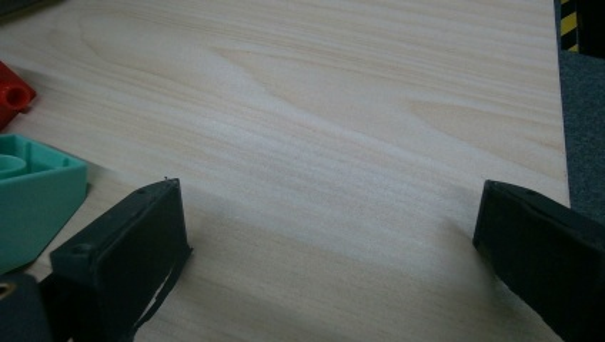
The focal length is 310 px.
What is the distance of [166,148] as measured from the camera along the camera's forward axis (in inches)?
4.49

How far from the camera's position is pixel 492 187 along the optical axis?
3.12 inches

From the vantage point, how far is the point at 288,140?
11.5 centimetres

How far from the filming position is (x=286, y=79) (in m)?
0.13

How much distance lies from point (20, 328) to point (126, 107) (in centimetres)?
9.7

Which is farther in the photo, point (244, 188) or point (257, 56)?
point (257, 56)

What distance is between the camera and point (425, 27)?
5.66 inches

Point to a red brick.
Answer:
(12, 91)

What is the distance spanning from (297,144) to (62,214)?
8.0 centimetres

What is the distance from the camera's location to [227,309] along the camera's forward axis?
0.09 meters

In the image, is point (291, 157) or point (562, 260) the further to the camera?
point (291, 157)

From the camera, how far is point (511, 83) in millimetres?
128

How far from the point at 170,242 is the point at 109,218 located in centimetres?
1.8

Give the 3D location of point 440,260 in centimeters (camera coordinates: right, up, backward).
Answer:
(4.3, -2.7, -9.5)

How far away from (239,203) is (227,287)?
27mm

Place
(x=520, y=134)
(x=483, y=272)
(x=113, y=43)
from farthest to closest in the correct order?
(x=113, y=43) > (x=520, y=134) > (x=483, y=272)

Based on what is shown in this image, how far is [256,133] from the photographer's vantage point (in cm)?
11.7

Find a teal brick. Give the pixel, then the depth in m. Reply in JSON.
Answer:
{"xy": [27, 193], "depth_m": 0.085}

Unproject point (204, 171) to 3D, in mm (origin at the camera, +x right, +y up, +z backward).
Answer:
(-34, 0, -110)
